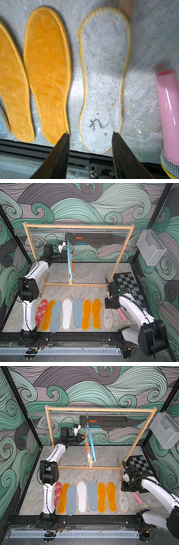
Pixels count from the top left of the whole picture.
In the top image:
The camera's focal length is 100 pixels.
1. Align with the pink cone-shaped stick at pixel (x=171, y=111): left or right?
Right
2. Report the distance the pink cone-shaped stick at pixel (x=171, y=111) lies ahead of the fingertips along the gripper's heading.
4.6 cm
